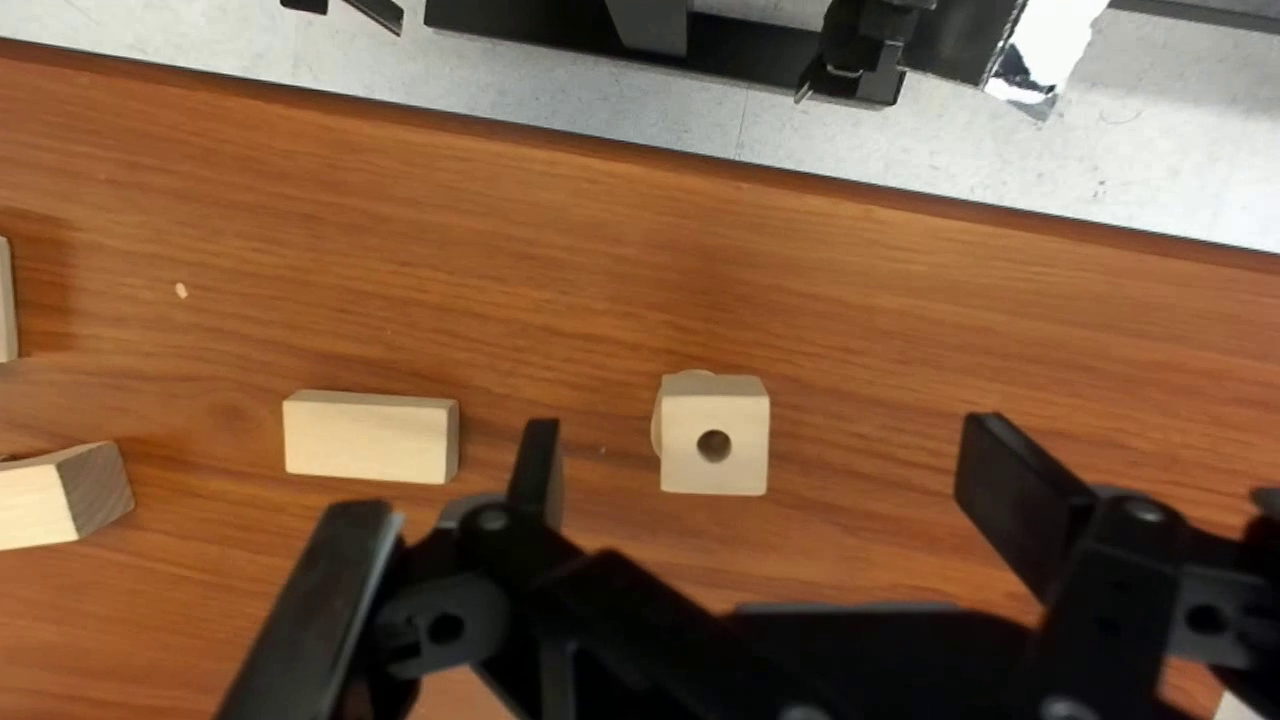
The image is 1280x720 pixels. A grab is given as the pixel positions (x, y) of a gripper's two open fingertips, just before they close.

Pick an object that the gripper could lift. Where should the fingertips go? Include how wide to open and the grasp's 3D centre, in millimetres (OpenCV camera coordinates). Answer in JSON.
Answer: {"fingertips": [[378, 363], [379, 495]], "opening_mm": 51, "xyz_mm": [-98, 25, 273]}

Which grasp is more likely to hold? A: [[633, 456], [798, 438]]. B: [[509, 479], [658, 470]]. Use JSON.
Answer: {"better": "A", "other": "finger_hits_object"}

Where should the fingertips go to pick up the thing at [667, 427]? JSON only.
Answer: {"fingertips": [[635, 420], [791, 419]]}

